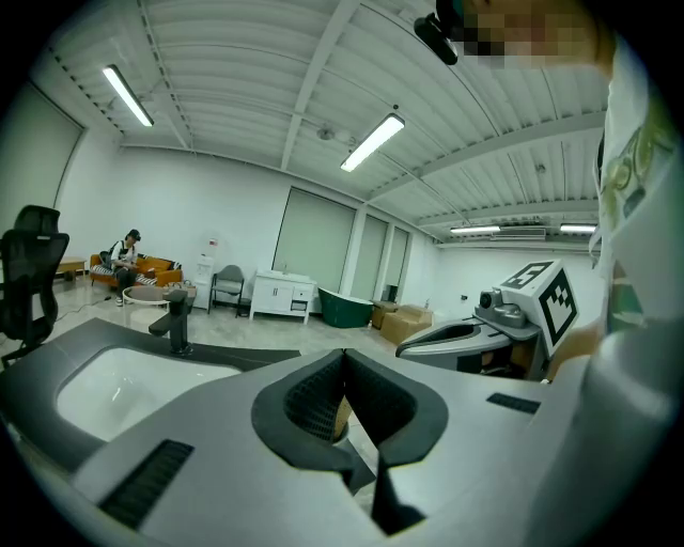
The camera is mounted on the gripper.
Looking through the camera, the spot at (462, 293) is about 462.8 cm away.
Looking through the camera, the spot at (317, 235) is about 365.7 cm away.
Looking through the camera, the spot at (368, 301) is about 383.9 cm away.
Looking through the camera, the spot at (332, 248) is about 386.0 cm away.
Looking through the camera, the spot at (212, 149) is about 217.0 cm away.
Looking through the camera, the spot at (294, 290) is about 285.1 cm away.
